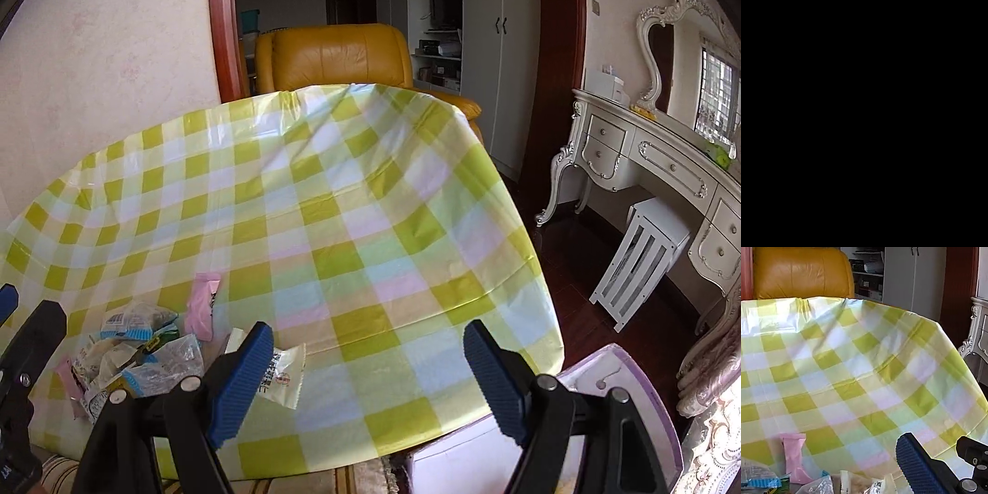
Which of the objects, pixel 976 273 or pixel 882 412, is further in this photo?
pixel 976 273

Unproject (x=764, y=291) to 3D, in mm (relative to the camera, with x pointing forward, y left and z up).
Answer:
(1266, 597, 501)

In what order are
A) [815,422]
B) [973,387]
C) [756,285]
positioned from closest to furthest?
[815,422] → [973,387] → [756,285]

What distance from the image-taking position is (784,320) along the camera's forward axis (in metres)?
0.61

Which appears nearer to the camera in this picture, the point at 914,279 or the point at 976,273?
the point at 976,273

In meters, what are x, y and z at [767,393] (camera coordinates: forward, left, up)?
(0.446, 0.201, -0.049)

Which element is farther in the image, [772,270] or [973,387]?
[772,270]

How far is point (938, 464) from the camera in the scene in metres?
0.09

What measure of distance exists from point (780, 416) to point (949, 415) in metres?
0.33

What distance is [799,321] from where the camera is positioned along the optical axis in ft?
2.07

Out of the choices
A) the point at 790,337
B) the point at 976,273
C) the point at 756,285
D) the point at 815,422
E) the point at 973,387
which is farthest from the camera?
the point at 976,273

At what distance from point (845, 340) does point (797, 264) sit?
1.00 m

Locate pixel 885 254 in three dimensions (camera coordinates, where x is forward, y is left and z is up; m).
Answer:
(2.324, -0.293, 1.255)

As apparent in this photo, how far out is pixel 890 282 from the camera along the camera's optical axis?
2.38 metres

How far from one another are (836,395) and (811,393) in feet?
0.17

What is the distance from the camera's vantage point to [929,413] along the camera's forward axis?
45.4cm

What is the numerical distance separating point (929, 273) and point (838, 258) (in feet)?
2.90

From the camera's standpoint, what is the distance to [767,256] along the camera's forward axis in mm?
1241

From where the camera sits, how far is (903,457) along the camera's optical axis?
0.11 m

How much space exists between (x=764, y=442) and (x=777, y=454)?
0.04m

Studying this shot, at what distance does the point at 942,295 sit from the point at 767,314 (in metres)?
1.68

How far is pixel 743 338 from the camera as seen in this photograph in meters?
0.54

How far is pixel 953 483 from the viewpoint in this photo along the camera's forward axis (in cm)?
7.8
